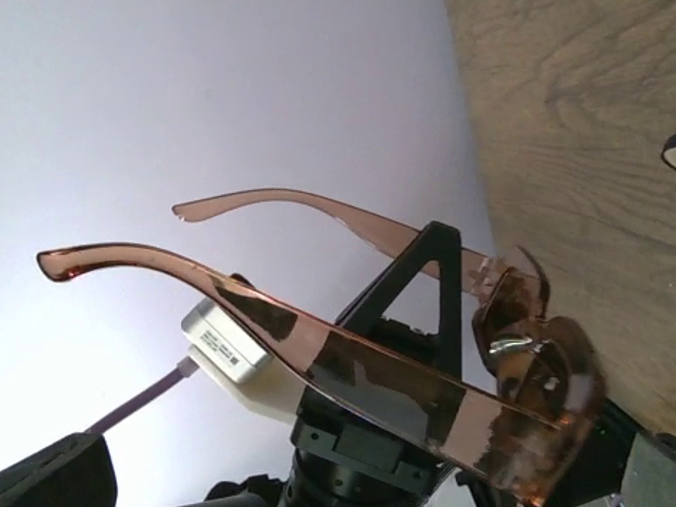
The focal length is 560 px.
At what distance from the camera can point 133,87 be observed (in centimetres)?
68.4

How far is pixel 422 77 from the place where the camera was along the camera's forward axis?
723 millimetres

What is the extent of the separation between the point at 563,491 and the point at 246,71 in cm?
57.7

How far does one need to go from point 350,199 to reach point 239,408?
1.058 feet

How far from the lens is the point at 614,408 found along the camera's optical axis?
1.671ft

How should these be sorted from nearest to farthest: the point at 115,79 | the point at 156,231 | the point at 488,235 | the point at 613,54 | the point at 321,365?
the point at 321,365 → the point at 613,54 → the point at 115,79 → the point at 156,231 → the point at 488,235

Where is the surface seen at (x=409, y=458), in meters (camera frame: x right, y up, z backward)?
(0.030, -0.085, -0.230)

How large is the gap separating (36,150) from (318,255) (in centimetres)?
36.7

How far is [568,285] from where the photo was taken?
21.22 inches

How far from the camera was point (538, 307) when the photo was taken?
21.5cm

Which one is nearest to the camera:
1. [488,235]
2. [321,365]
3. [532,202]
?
[321,365]

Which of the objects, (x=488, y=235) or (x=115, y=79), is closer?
(x=115, y=79)

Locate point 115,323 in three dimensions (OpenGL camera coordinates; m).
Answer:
(-0.290, -0.092, -0.743)

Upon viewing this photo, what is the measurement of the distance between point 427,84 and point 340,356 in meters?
0.659

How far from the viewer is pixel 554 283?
1.878 feet

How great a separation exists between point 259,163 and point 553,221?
37.2 cm

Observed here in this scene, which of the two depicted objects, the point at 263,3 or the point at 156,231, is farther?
the point at 156,231

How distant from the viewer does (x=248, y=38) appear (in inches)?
27.09

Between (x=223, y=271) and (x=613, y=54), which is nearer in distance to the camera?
(x=613, y=54)

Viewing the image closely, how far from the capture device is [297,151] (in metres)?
0.726

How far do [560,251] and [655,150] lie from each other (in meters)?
0.193

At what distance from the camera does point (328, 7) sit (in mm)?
691

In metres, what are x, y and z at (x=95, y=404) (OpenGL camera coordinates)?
(-0.326, -0.203, -0.761)
